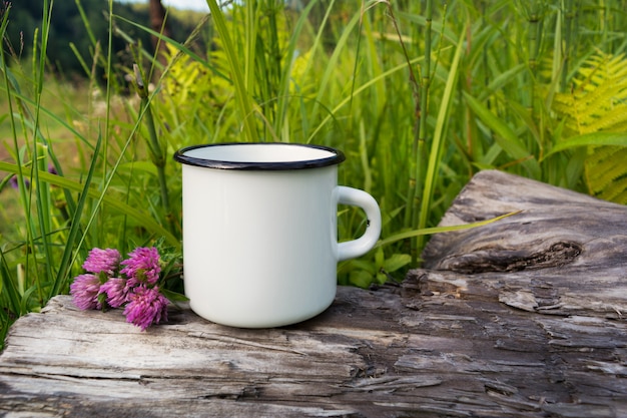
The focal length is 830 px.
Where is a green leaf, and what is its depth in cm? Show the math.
Location: (439, 230)
Endpoints: (377, 243), (520, 212)
Size in pixels = √((520 − 377)² + (243 − 212)²) = 146 px
True size ≈ 8.4 cm
Distance from the camera = focal length × true size ÷ size in pixels = 830 × 8.4 ÷ 146 = 47.8 cm
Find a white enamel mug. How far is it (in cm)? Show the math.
Location: (264, 231)
Endpoints: (240, 325), (288, 144)
Size in pixels = √((288 − 240)² + (325 − 144)²) = 187 px
True size ≈ 9.2 cm
Distance from the camera = focal length × true size ÷ size in pixels = 830 × 9.2 ÷ 187 = 40.8 cm
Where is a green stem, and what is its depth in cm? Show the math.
Location: (154, 147)
Endpoints: (136, 65), (172, 232)
Size in pixels = √((172 − 136)² + (232 − 65)²) = 171 px
True size ≈ 9.3 cm
Distance from the camera = focal length × true size ÷ size in pixels = 830 × 9.3 ÷ 171 = 45.1 cm
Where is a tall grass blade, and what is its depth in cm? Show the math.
Location: (439, 139)
Endpoints: (417, 246), (461, 31)
Size in pixels = √((461 − 417)² + (246 − 31)²) = 219 px
True size ≈ 13.4 cm
Distance from the camera = focal length × true size ÷ size in pixels = 830 × 13.4 ÷ 219 = 50.8 cm
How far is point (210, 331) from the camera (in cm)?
41.8
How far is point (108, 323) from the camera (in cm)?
42.0
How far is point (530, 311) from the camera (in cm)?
42.7
